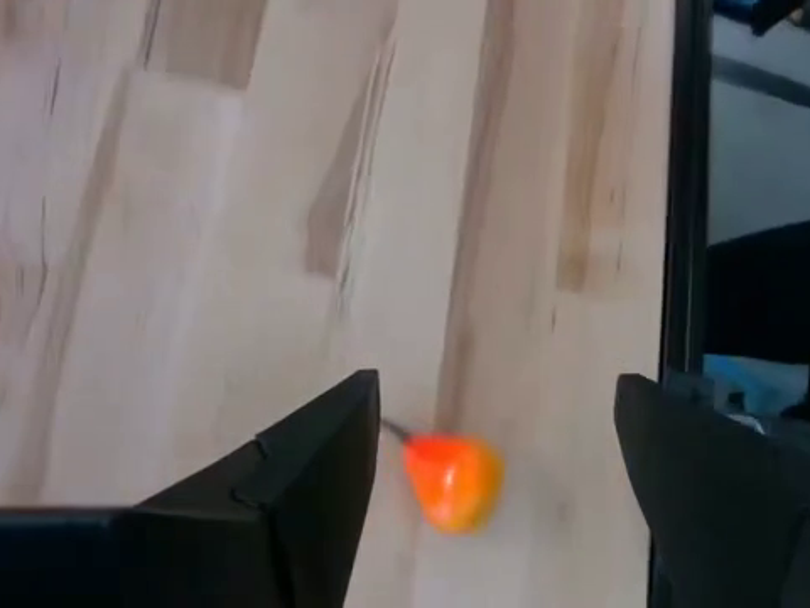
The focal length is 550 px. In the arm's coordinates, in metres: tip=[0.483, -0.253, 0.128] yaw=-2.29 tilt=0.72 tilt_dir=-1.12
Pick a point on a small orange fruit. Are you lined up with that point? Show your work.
Small orange fruit: pixel (453, 482)
Going straight down, the gripper lands at: (387, 439)
Gap right in the image ≈ 0.017 m
Gap up in the image ≈ -0.015 m
Image right, in the arm's axes = (cos(yaw), sin(yaw)) = (cos(-2.29), sin(-2.29)) = (-0.659, -0.752)
Image up, in the arm's axes = (-sin(yaw), cos(yaw)) = (0.752, -0.659)
Move = gap right × image right + gap up × image up = 0.017 × (-0.659, -0.752) + (-0.015) × (0.752, -0.659) = (-0.022, -0.003) m
New position = tip + move = (0.483, -0.253) + (-0.022, -0.003) = (0.461, -0.256) m
Distance to move = √((-0.022)² + (-0.003)²) = 0.022 m
Lined up (within 0.02 m)? 0.022 ≥ 0.02, so no
